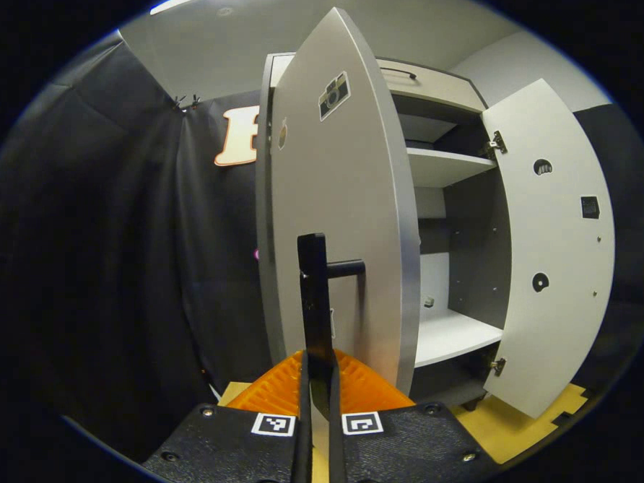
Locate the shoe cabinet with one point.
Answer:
(434, 87)

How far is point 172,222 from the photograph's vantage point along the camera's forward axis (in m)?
0.73

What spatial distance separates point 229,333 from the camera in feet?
2.49

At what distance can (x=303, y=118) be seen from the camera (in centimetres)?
21.6

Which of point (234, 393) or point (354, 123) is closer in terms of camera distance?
point (354, 123)

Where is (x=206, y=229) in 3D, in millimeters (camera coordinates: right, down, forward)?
(-416, -50, 754)

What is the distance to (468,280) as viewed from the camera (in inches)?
22.56

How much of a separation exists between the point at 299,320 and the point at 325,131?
0.741 feet

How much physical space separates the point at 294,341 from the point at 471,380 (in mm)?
615

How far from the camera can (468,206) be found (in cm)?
55.6

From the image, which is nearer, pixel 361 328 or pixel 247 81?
pixel 361 328

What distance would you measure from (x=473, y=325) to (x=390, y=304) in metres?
0.57

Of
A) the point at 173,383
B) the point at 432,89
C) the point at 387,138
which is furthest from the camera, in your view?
the point at 173,383

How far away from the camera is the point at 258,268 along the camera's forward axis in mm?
770

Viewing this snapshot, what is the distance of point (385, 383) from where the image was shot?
0.09 meters

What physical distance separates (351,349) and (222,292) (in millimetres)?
731

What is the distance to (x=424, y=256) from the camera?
0.68 m

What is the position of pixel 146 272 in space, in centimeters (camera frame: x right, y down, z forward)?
(-54.9, 10.4, 56.1)
